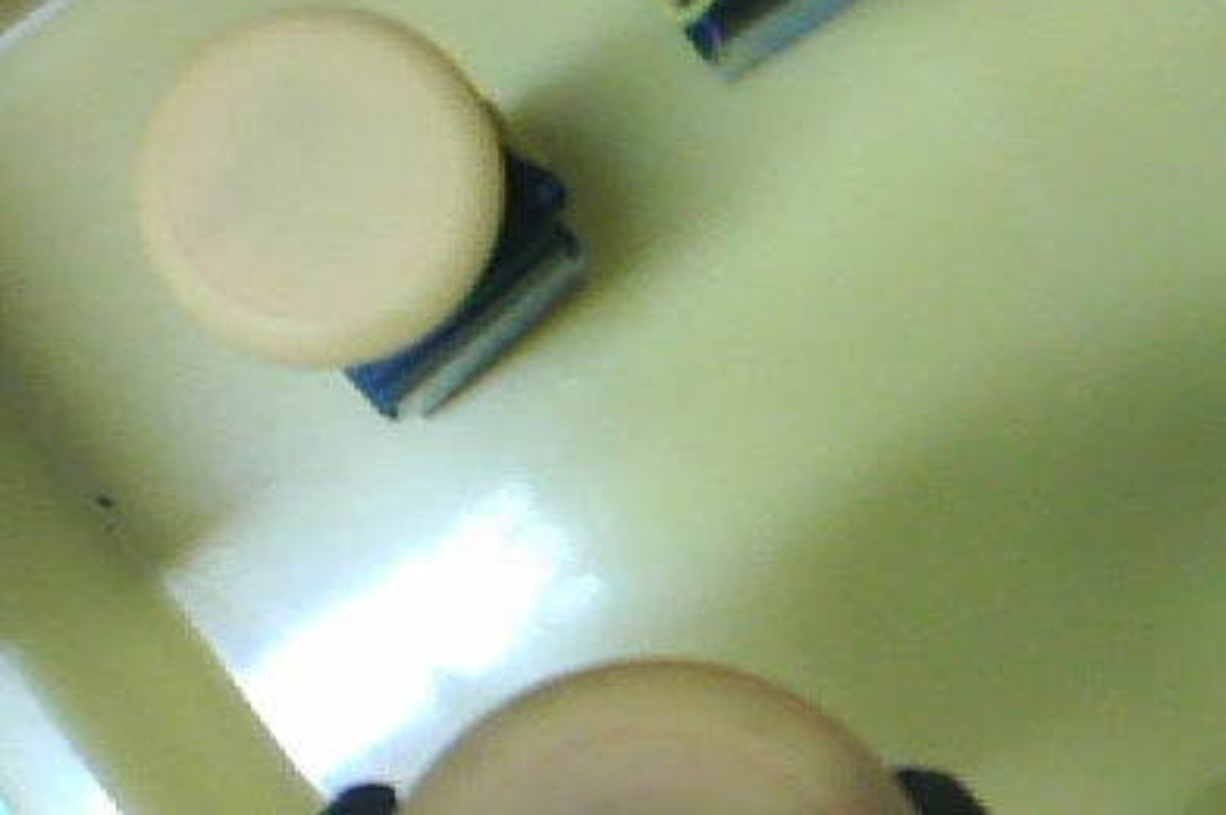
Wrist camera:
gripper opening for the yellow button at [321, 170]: 37 mm
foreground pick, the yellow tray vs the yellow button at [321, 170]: the yellow button
